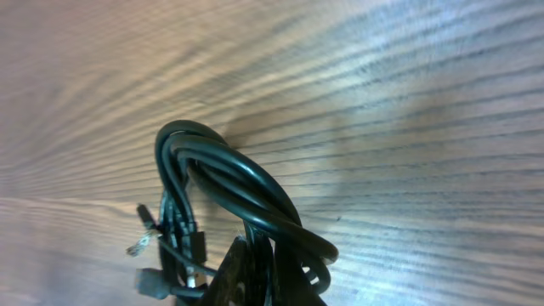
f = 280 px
[INFO] the spot at (136,96) camera distance: 22.5cm
[INFO] the spot at (100,279) or the spot at (147,172) farther away: the spot at (100,279)
[INFO] deeper object, the spot at (94,202) vs the spot at (213,52): the spot at (94,202)
